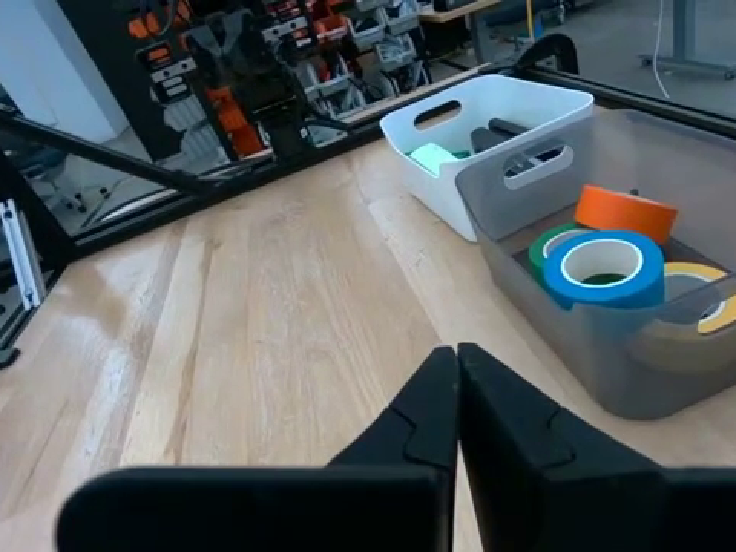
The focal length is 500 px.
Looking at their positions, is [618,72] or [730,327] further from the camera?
[618,72]

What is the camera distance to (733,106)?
230.1cm

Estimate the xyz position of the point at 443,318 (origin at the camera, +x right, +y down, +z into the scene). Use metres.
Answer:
(0.055, 0.030, 0.353)

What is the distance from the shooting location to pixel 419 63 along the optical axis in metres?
2.41

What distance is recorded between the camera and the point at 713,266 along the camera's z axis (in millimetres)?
292

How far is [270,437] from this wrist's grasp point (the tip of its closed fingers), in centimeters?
23.9

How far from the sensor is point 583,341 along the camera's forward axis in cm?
22.4

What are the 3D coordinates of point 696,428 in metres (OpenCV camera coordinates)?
(0.155, 0.072, 0.219)

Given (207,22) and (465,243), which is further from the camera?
(207,22)

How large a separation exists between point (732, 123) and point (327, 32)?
2.15 meters

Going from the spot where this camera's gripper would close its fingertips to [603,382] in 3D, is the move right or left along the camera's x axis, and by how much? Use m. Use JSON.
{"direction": "right", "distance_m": 0.095}

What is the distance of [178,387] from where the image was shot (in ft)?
1.30

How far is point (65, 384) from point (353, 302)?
275 millimetres

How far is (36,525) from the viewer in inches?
12.82

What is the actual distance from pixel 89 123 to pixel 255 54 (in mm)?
4982

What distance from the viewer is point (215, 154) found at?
2.96 metres

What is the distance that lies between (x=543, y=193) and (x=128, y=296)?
459 millimetres

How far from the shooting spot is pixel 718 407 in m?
0.22

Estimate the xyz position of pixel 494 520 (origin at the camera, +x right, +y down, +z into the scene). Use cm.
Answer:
(1.9, 3.7, 7.4)

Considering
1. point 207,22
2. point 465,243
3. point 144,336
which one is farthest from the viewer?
point 207,22

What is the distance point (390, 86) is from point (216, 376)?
7.540ft

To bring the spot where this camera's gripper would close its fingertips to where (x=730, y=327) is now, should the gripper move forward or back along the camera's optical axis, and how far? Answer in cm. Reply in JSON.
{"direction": "forward", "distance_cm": 8.5}

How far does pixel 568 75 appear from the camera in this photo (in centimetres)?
64.8

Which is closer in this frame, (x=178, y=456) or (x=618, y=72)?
(x=178, y=456)

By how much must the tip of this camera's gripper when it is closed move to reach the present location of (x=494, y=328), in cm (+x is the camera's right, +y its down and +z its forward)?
(6.7, 1.7, 21.8)

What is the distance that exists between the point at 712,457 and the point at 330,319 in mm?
270

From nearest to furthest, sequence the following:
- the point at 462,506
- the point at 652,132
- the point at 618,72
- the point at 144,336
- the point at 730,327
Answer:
the point at 730,327 < the point at 462,506 < the point at 652,132 < the point at 144,336 < the point at 618,72
